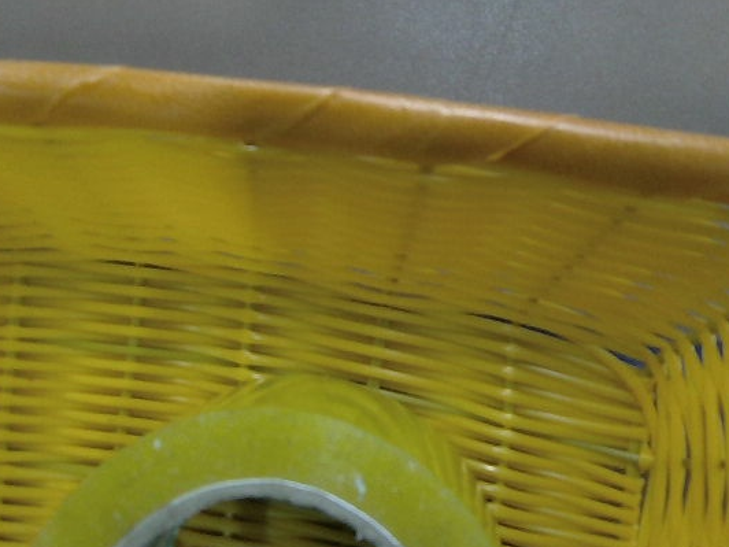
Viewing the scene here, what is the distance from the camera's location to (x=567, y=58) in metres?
0.188

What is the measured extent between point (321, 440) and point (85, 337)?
9.1 cm

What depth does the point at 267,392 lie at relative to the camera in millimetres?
158

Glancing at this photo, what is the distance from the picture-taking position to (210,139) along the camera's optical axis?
0.414 ft

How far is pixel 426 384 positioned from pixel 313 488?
0.191ft

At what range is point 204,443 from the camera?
5.08 inches

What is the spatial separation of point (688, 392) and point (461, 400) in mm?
58

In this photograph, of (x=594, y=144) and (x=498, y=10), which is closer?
(x=594, y=144)

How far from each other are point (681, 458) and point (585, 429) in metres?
0.024

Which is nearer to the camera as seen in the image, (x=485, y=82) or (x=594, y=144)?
(x=594, y=144)

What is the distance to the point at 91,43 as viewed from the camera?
198mm

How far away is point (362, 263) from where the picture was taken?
0.548 ft

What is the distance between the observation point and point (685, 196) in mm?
119

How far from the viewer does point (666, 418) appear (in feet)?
0.541

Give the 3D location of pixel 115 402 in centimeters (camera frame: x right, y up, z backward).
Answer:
(-7.0, -3.6, -17.9)

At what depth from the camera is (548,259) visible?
5.84 inches

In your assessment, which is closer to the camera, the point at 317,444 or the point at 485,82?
the point at 317,444

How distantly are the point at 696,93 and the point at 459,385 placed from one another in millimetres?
111

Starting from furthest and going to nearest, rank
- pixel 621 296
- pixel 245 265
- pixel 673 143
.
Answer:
pixel 245 265 → pixel 621 296 → pixel 673 143

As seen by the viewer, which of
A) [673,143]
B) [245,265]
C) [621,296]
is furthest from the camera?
[245,265]

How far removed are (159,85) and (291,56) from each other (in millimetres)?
79

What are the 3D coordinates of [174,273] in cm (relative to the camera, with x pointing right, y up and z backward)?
(-5.4, 0.0, -18.1)

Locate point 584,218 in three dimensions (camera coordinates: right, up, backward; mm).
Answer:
(46, 11, -131)
